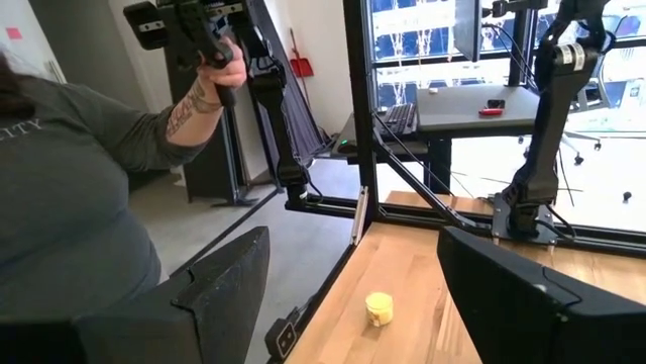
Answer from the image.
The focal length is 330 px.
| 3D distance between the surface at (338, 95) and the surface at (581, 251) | 3.3 metres |
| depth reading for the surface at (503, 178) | 2.7 metres |
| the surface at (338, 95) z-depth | 3.8 metres |
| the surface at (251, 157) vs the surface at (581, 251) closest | The surface at (581, 251) |
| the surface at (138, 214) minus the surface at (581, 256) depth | 2.4 metres |
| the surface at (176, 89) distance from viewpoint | 2.9 metres |
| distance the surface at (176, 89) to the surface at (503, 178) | 2.9 metres |
